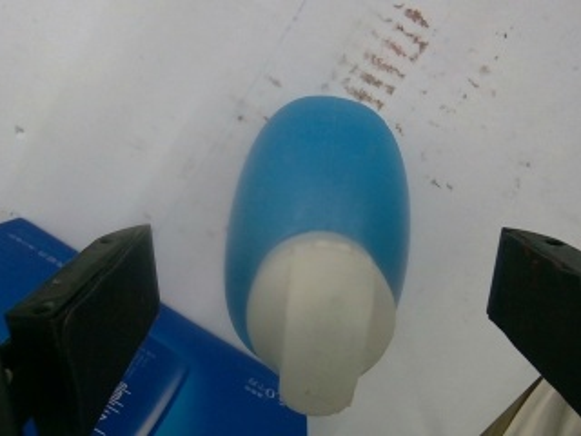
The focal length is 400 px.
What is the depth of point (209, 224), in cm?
28.0
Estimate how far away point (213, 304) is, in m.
0.294
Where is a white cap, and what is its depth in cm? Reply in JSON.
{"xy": [322, 304], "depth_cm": 7.8}
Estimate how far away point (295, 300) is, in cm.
8.0
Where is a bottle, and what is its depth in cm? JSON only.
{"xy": [318, 215], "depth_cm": 9.2}
